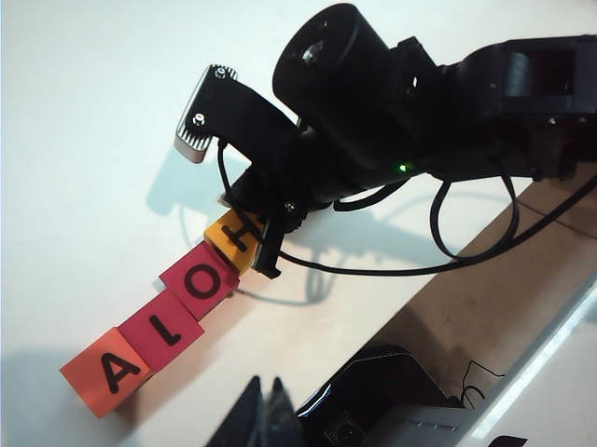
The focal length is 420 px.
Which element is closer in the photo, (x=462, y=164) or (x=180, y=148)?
(x=462, y=164)

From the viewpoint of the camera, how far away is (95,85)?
1.517 feet

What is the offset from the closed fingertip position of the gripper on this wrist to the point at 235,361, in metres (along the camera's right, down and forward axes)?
(-0.060, 0.097, 0.321)

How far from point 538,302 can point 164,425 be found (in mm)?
1325

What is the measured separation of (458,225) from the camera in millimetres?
505

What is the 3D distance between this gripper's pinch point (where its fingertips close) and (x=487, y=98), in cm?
19.5

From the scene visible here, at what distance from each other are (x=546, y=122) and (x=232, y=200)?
0.791 ft

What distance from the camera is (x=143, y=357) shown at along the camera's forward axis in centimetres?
35.7

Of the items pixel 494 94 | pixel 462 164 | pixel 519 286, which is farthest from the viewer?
pixel 519 286

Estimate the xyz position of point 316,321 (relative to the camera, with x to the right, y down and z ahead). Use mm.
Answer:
(11, 102, 442)

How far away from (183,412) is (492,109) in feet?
1.181

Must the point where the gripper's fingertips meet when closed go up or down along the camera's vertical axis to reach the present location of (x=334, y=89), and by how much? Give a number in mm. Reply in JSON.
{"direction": "up", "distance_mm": 111}

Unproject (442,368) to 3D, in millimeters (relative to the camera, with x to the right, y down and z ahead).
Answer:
(403, 426, 1259)

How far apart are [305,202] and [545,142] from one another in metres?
0.171

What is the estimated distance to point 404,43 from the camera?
23.3cm

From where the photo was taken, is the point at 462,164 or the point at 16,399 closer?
the point at 462,164

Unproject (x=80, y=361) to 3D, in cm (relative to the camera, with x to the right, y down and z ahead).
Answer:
(-18.5, 11.3, 34.9)

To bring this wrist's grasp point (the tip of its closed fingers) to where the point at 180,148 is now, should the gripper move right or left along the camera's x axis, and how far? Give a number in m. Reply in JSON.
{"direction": "left", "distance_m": 0.082}

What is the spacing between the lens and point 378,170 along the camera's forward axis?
0.921 feet

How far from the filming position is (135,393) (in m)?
0.392

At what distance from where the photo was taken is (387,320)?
1.502 feet

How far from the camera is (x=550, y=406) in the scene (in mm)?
480

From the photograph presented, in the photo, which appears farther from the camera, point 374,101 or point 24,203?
point 24,203

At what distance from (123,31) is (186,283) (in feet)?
1.025

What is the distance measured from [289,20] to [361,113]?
35.9cm

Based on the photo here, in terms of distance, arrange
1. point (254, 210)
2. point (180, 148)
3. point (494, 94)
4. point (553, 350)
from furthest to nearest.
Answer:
point (553, 350), point (254, 210), point (180, 148), point (494, 94)

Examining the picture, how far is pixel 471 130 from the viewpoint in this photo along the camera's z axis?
234 mm
